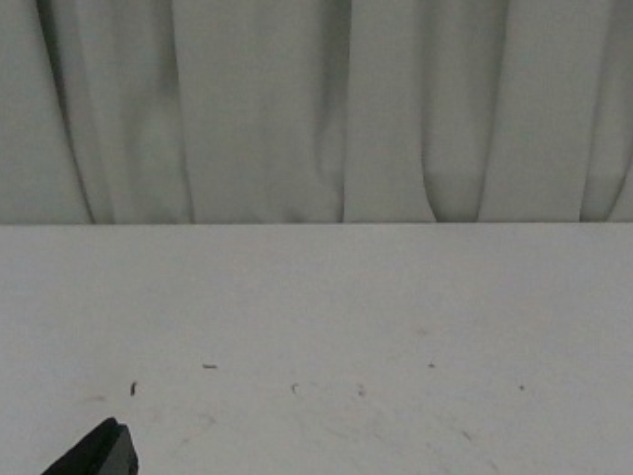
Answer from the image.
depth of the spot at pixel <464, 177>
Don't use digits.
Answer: Sixty-five centimetres
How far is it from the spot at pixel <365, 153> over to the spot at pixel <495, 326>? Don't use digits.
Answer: Eighteen centimetres
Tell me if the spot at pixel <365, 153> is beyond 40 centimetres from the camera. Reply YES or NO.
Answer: YES
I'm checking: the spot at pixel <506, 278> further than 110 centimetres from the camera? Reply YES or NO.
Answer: NO
